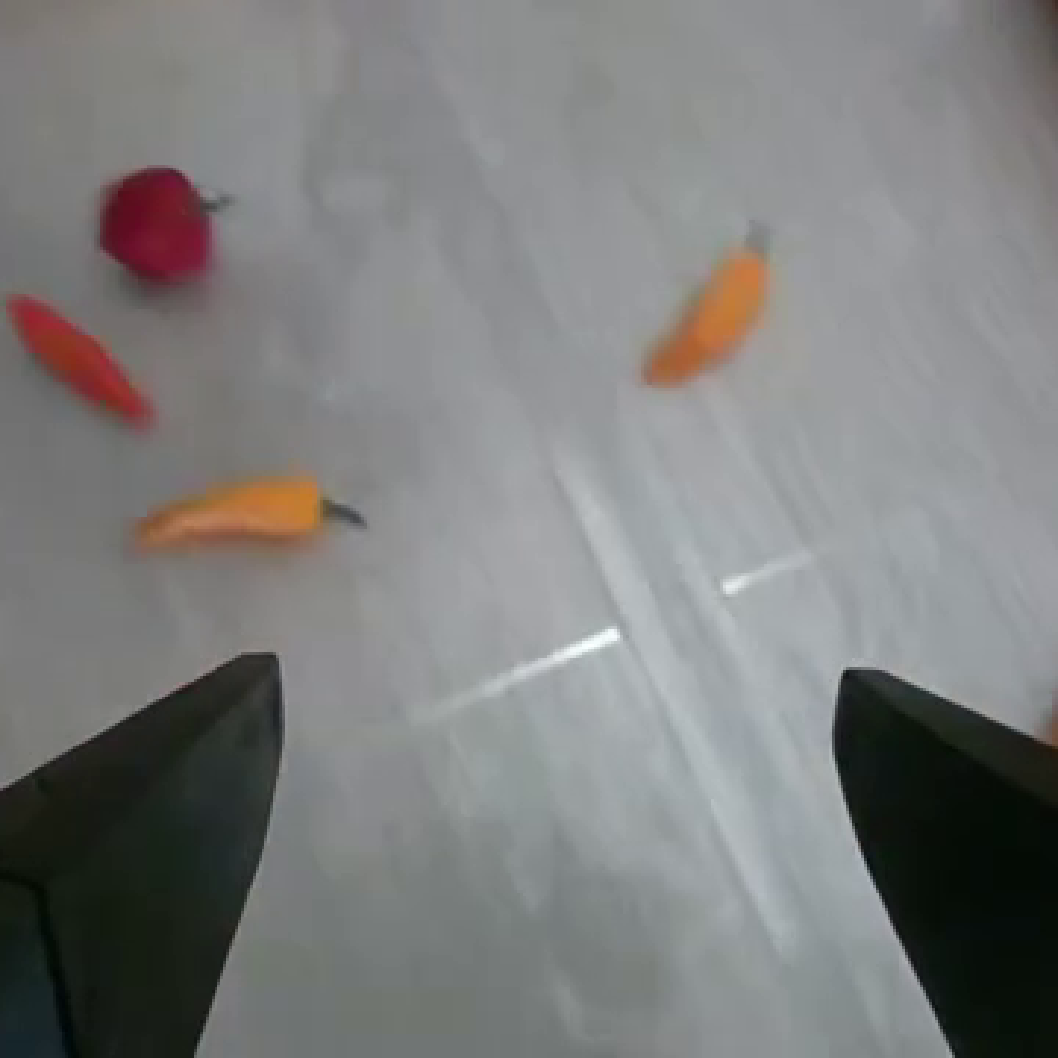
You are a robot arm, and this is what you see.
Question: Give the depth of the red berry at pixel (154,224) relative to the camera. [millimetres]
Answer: 283 millimetres or so.

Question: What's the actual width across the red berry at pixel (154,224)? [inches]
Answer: 1.3 inches wide.

